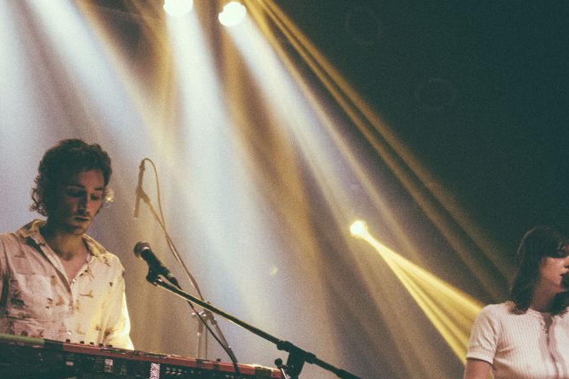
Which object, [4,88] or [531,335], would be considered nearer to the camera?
[531,335]

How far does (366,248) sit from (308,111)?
67.4 inches

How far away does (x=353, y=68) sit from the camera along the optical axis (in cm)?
752

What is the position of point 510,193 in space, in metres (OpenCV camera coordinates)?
(2.24, 0.04, 7.24)

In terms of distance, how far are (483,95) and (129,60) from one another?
12.7 ft

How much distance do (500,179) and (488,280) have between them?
105 cm

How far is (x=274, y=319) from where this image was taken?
27.8 feet

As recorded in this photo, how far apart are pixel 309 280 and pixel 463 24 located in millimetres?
3442

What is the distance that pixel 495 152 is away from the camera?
7.29 m

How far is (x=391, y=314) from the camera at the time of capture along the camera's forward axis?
328 inches

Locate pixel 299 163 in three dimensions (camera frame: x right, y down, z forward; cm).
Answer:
(17, -30, 850)

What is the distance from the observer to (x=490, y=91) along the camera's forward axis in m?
7.05

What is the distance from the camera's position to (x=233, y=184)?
8550mm

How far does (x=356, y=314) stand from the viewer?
27.8 feet

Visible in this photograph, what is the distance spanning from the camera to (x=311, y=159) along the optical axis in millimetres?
8461

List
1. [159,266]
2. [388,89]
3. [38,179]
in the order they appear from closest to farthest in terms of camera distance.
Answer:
[159,266]
[38,179]
[388,89]

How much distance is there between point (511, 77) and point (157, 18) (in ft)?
12.5

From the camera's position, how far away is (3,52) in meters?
7.73

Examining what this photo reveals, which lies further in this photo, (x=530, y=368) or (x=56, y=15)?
(x=56, y=15)

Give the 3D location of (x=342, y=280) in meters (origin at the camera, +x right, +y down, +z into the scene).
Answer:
(0.69, 1.08, 8.58)

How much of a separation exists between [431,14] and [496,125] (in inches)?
50.3

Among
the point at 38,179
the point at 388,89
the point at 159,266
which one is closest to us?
the point at 159,266

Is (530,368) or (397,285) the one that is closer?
(530,368)
